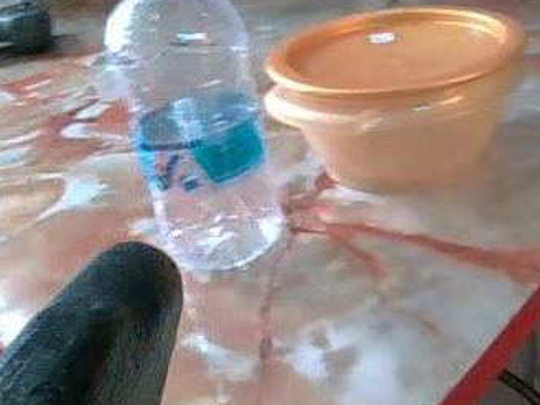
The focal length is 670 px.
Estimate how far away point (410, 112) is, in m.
0.285
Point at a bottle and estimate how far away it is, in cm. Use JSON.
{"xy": [176, 37], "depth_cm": 23.8}
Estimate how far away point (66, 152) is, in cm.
42.9
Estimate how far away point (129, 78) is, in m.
0.244
